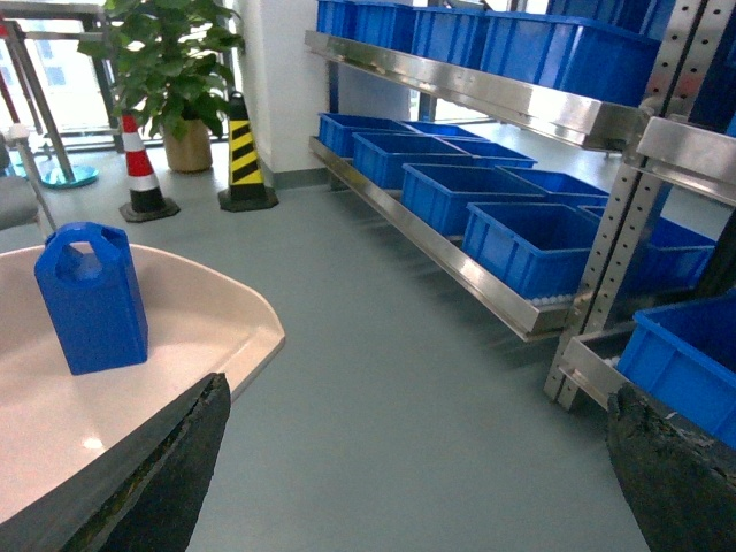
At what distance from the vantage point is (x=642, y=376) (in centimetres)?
104.4

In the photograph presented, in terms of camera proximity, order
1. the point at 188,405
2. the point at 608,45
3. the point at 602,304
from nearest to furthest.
the point at 188,405
the point at 608,45
the point at 602,304

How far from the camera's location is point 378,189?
2.071m

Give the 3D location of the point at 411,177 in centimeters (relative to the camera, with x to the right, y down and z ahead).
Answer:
(14.8, -44.3, 187.3)

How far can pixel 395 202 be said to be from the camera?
1.964 meters

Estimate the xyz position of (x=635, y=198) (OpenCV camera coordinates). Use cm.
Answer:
(61.0, -20.6, 107.0)

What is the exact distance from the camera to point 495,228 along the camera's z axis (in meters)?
1.435

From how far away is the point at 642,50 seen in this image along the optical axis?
3.481 ft

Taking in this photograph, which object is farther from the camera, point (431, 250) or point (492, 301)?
point (431, 250)

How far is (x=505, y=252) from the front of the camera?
1416mm

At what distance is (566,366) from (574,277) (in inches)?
10.71

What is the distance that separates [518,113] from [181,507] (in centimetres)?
125.5

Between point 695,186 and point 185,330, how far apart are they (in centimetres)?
92.1

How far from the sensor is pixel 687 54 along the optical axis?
3.029ft

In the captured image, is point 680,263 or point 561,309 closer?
point 561,309

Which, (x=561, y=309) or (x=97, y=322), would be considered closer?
(x=97, y=322)

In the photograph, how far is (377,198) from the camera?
82.29 inches

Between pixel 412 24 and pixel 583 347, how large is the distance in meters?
1.338

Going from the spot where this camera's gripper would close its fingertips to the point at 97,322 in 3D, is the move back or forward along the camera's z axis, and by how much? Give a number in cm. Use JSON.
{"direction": "forward", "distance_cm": 18.4}

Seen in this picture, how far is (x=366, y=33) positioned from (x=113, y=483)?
7.117ft

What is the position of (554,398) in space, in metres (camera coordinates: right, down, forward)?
(0.591, 0.369, 1.505)

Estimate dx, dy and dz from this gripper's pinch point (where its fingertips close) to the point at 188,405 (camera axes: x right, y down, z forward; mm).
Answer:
(-45, 0, -13)

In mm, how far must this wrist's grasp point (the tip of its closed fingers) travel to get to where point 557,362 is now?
1445

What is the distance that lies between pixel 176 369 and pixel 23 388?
9.0 centimetres

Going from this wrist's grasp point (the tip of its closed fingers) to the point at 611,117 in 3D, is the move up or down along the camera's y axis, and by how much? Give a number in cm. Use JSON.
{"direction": "up", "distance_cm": 38.7}

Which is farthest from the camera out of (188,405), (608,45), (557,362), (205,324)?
(557,362)

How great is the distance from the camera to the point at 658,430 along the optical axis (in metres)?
0.082
